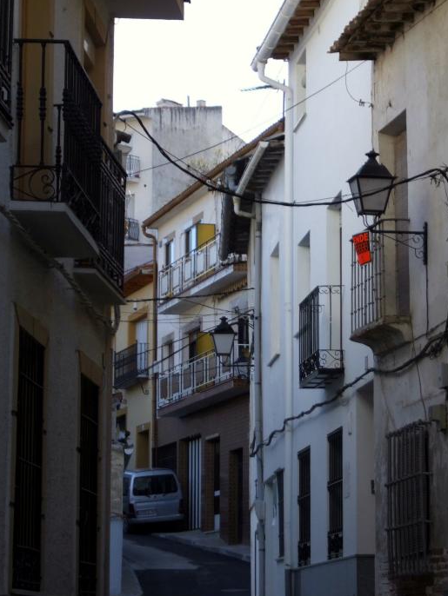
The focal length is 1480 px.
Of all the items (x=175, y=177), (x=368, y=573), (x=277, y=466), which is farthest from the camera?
(x=175, y=177)

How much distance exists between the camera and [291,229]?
22720 mm

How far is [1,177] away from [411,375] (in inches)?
286

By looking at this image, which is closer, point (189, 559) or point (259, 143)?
point (259, 143)

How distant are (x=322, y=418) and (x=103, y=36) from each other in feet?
27.2

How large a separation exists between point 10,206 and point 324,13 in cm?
1228

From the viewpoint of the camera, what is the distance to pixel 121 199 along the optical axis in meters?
12.9

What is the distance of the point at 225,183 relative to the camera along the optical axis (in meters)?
26.4

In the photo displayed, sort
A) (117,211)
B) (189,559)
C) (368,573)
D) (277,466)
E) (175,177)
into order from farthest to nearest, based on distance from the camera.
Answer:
(175,177), (189,559), (277,466), (368,573), (117,211)

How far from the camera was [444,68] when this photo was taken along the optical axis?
49.6 feet

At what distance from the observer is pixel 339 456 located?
64.4ft

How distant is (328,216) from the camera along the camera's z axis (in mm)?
20321

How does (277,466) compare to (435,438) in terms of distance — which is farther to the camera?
(277,466)

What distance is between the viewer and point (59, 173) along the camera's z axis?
1033 cm

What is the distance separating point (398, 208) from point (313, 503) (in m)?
5.54

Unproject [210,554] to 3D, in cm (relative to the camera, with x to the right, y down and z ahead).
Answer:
(-34, 637, 3662)

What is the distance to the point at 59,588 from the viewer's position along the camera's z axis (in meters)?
11.2

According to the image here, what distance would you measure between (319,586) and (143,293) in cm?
2845

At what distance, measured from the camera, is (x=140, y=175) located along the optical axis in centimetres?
5563

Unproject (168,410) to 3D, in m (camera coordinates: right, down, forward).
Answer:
(-1.62, 3.28, 43.04)

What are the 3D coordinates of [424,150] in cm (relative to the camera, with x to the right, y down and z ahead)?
(213, -157, 1566)

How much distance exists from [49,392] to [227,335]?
13254 millimetres

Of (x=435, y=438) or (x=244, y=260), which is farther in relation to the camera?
(x=244, y=260)
